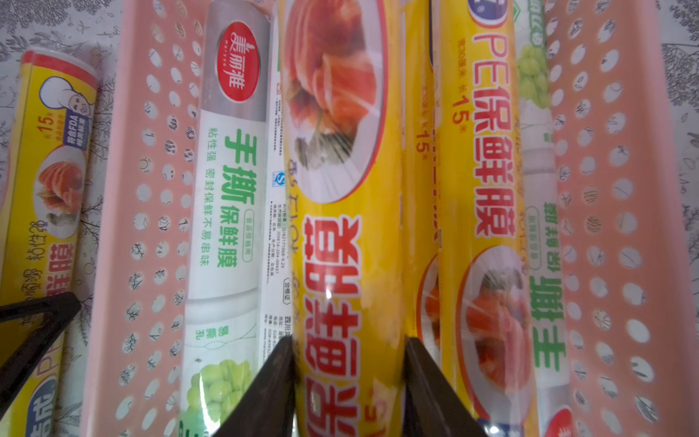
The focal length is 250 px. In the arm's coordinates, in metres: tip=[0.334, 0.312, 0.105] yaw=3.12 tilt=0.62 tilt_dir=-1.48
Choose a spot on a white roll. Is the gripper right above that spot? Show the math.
White roll: pixel (227, 208)
Where the gripper would land: (346, 354)
Error right in the image ≈ -0.077 m
Error up in the image ≈ 0.061 m
Image right, in the arm's axes = (cos(yaw), sin(yaw)) = (cos(3.12), sin(3.12)) = (-1.000, 0.022)
Image up, in the arm's axes = (-sin(yaw), cos(yaw)) = (-0.022, -1.000)
Move = error right × image right + error up × image up = -0.077 × (-1.000, 0.022) + 0.061 × (-0.022, -1.000) = (0.076, -0.063) m
Goal = tip + move = (0.334, 0.312) + (0.076, -0.063) = (0.410, 0.249) m
Distance to move = √(0.076² + (-0.063)²) = 0.099 m
Lined up (within 0.02 m)? 0.099 ≥ 0.02, so no
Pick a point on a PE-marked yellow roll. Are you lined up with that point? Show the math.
PE-marked yellow roll: pixel (488, 170)
Where the gripper would land: (346, 354)
Error right in the image ≈ 0.063 m
Error up in the image ≈ 0.071 m
Image right, in the arm's axes = (cos(yaw), sin(yaw)) = (cos(3.12), sin(3.12)) = (-1.000, 0.022)
Image up, in the arm's axes = (-sin(yaw), cos(yaw)) = (-0.022, -1.000)
Move = error right × image right + error up × image up = 0.063 × (-1.000, 0.022) + 0.071 × (-0.022, -1.000) = (-0.065, -0.070) m
Goal = tip + move = (0.334, 0.312) + (-0.065, -0.070) = (0.269, 0.242) m
Distance to move = √((-0.065)² + (-0.070)²) = 0.096 m
Lined up (within 0.02 m)? 0.096 ≥ 0.02, so no
